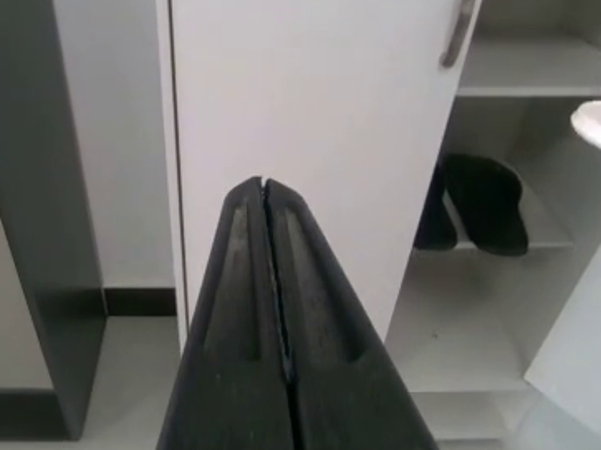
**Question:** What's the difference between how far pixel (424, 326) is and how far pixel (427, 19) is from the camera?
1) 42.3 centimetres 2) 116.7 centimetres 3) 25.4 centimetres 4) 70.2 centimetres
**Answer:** 1)

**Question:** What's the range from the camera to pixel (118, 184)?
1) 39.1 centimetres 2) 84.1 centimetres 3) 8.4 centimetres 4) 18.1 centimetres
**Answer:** 2)

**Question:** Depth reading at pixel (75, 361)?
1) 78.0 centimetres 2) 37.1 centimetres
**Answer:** 1)

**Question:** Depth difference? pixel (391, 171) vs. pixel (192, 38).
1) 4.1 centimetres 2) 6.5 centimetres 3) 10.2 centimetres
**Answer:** 3)

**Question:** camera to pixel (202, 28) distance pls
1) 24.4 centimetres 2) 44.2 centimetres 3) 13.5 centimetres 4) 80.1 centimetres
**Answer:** 2)

